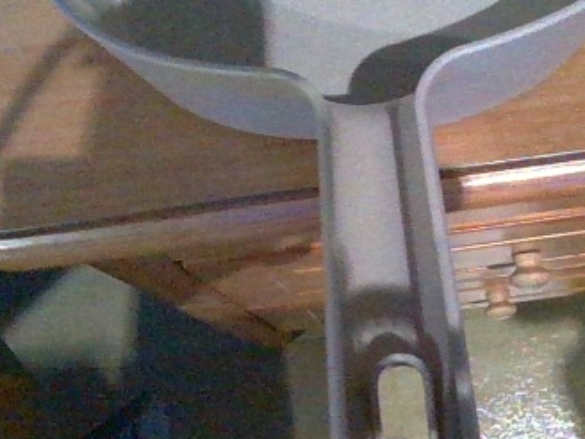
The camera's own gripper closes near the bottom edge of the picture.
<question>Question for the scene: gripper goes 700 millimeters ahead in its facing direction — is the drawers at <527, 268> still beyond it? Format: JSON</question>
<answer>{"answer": false}</answer>
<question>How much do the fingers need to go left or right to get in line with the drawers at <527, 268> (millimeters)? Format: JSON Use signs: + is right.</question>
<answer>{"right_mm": 77}</answer>
